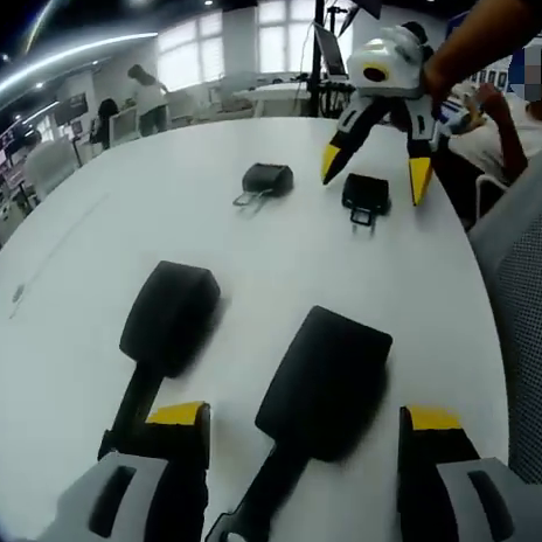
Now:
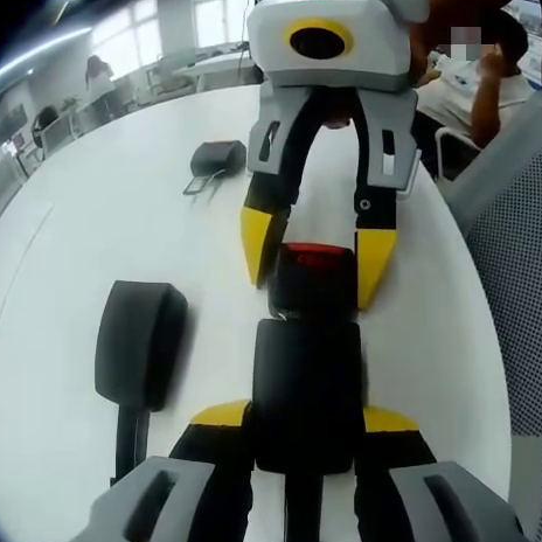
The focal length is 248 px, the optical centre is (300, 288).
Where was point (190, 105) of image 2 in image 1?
[248, 128]
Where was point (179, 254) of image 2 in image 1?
[221, 253]
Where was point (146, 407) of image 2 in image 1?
[163, 370]
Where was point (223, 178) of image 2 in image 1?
[270, 197]
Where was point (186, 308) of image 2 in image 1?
[218, 296]
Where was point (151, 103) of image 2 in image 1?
[210, 120]
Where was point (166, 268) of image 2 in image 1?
[207, 259]
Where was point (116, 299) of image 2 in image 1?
[158, 275]
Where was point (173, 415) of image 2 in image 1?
[184, 384]
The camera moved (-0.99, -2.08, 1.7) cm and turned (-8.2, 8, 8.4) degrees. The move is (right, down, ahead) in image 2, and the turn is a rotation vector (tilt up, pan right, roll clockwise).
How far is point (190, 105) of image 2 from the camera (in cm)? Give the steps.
Same point in image 1: (248, 128)
Lens distortion: too large to triangulate
Depth: about 40.5 cm
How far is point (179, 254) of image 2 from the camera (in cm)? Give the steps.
Same point in image 1: (221, 253)
Lens distortion: too large to triangulate
Depth: about 17.9 cm
